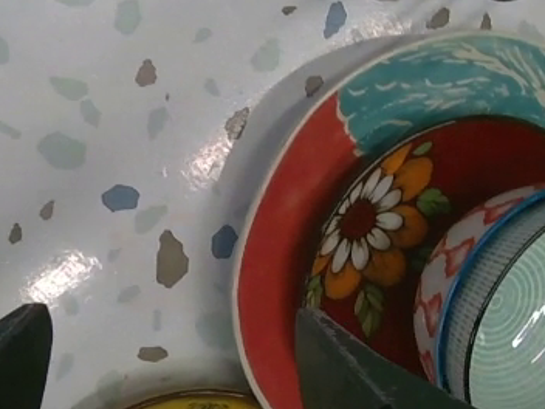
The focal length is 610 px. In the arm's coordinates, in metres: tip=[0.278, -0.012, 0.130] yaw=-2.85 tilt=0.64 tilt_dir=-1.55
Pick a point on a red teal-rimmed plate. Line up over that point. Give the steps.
Red teal-rimmed plate: at (437, 81)
Going straight down, the gripper lands at: (128, 214)
Error right in the picture ~ 0.133 m
Error up in the picture ~ 0.057 m
Picture right, in the arm's axes = (cos(yaw), sin(yaw)) = (cos(-2.85), sin(-2.85)) = (-0.958, -0.287)
Picture up, in the arm's axes = (-sin(yaw), cos(yaw)) = (0.287, -0.958)
Move = error right * picture right + error up * picture up = 0.133 * (-0.958, -0.287) + 0.057 * (0.287, -0.958) = (-0.111, -0.093) m
Target = tip + move = (0.278, -0.012) + (-0.111, -0.093) = (0.167, -0.105) m
Distance to move = sqrt((-0.111)**2 + (-0.093)**2) = 0.145 m
Lined up before the move (within 0.02 m)? 0.145 >= 0.02, so no
